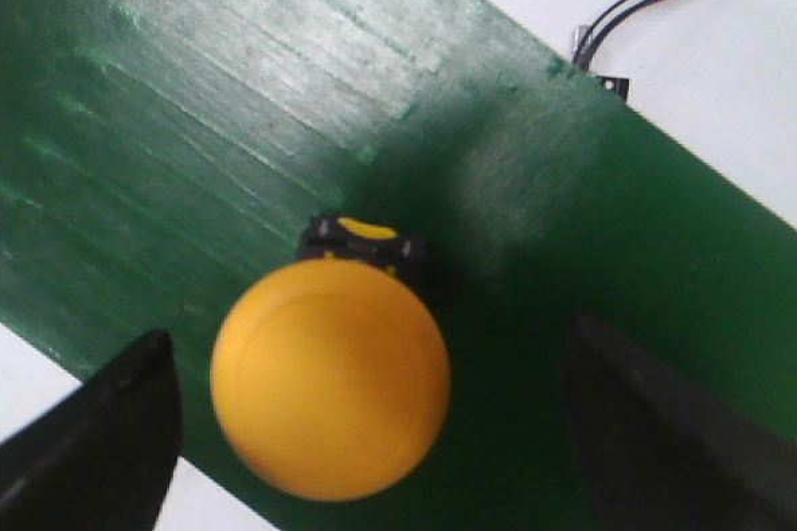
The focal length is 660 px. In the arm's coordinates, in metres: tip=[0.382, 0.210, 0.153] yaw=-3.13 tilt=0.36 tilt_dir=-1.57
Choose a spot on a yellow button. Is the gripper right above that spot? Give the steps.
Yellow button: at (332, 373)
Going straight down, the gripper lands at: (379, 374)
Offset right in the image ≈ -0.007 m
Offset up in the image ≈ 0.003 m
Image right, in the arm's axes = (cos(yaw), sin(yaw)) = (cos(-3.13), sin(-3.13)) = (-1.000, -0.012)
Image up, in the arm's axes = (-sin(yaw), cos(yaw)) = (0.012, -1.000)
Move = offset right × image right + offset up × image up = -0.007 × (-1.000, -0.012) + 0.003 × (0.012, -1.000) = (0.007, -0.003) m
Target = tip + move = (0.382, 0.210) + (0.007, -0.003) = (0.389, 0.207) m
Distance to move = √(0.007² + (-0.003)²) = 0.008 m
Lined up (within 0.02 m)? 0.008 < 0.02, so yes
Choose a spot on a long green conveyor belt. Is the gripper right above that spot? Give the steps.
Long green conveyor belt: at (183, 70)
Going straight down, the gripper lands at: (379, 374)
Offset right in the image ≈ -0.050 m
Offset up in the image ≈ 0.067 m
Image right, in the arm's axes = (cos(yaw), sin(yaw)) = (cos(-3.13), sin(-3.13)) = (-1.000, -0.012)
Image up, in the arm's axes = (-sin(yaw), cos(yaw)) = (0.012, -1.000)
Move = offset right × image right + offset up × image up = -0.050 × (-1.000, -0.012) + 0.067 × (0.012, -1.000) = (0.051, -0.066) m
Target = tip + move = (0.382, 0.210) + (0.051, -0.066) = (0.433, 0.144) m
Distance to move = √(0.051² + (-0.066)²) = 0.083 m
Lined up (within 0.02 m)? 0.083 ≥ 0.02, so no
